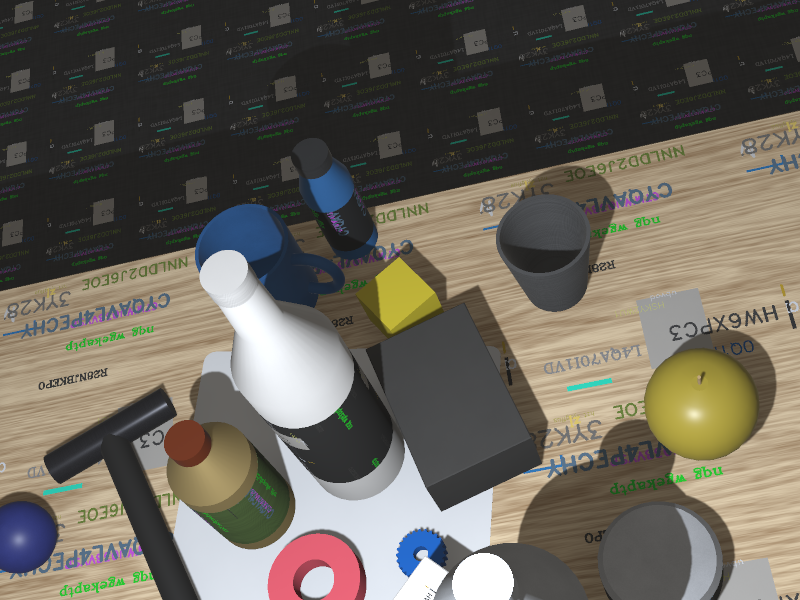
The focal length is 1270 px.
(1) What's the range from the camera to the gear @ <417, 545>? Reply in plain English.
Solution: The distance from the camera to the gear @ <417, 545> comes out to 948mm.
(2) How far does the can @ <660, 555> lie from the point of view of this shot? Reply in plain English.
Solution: The z-distance from the camera to the can @ <660, 555> is 876mm.
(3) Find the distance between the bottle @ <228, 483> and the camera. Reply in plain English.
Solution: Relative to the camera, the bottle @ <228, 483> sits at a depth of 893mm.
